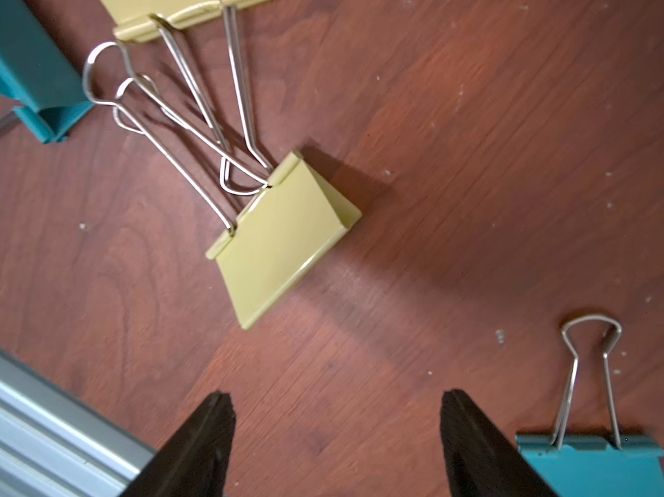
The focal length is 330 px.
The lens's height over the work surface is 11.5 centimeters.
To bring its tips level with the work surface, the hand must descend 4.3 centimeters.
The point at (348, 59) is 0.0 centimeters above the work surface.
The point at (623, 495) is 1.7 centimeters above the work surface.
